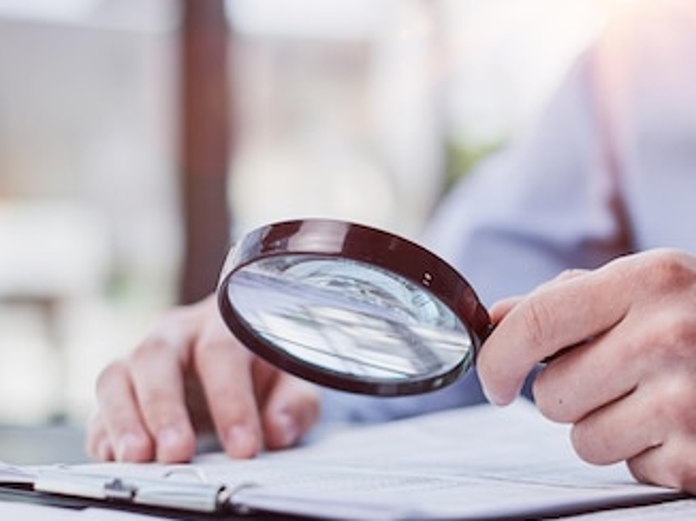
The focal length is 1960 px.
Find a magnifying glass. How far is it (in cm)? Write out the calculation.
Location: (351, 308)
Edges: (220, 274), (483, 340)
Span in pixels = sqrt((483 - 220)**2 + (340 - 274)**2) = 271 px
True span ~ 8.5 cm
Depth = focal length * true span / span in pixels = 1960 * 8.5 / 271 = 61.5 cm
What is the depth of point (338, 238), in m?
0.581
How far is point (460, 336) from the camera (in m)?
0.599
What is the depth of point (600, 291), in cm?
58.4
